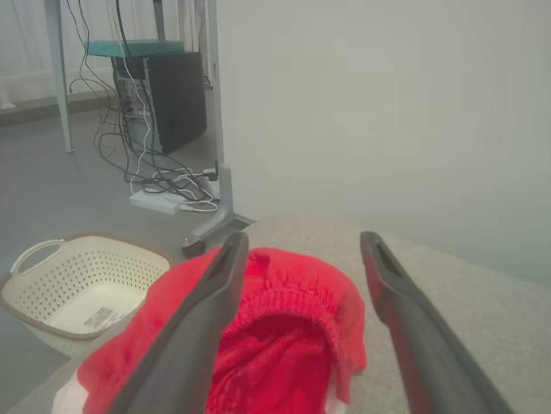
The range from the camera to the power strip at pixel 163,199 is 45.6 in.
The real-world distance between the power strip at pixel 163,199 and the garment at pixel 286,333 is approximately 44.2 in.
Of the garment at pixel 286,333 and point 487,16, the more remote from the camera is point 487,16.
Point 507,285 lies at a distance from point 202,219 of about 37.3 in.
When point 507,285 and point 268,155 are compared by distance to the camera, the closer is point 507,285.
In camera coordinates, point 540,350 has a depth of 7.8 in.
